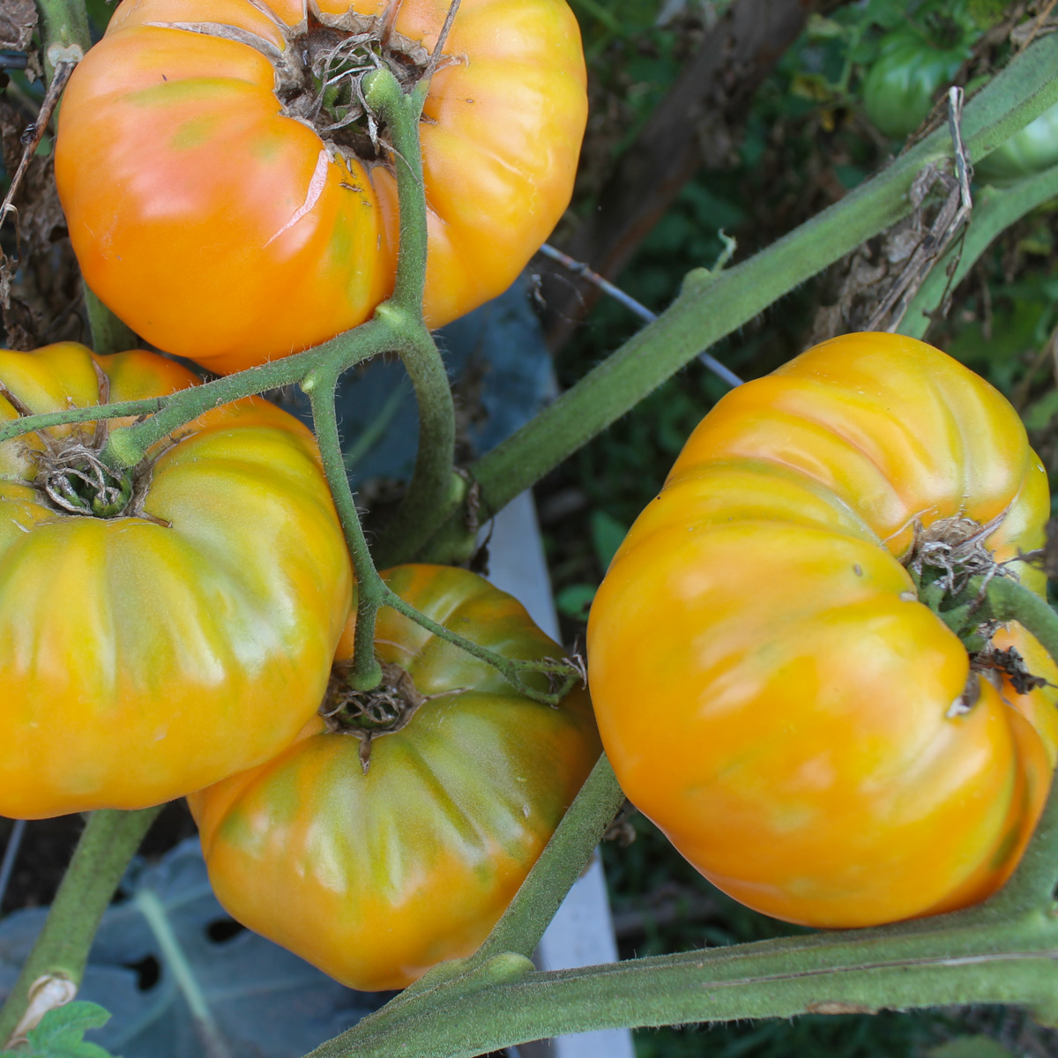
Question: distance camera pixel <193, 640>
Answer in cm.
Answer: 31.4 centimetres

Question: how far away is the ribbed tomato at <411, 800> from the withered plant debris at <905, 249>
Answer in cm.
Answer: 20.3 centimetres

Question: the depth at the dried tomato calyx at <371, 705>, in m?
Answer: 0.370 metres

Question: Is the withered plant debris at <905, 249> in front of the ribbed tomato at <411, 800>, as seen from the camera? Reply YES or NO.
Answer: NO

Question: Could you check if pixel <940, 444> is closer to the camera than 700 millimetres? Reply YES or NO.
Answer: YES

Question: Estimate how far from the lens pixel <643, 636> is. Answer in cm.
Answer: 32.0 centimetres

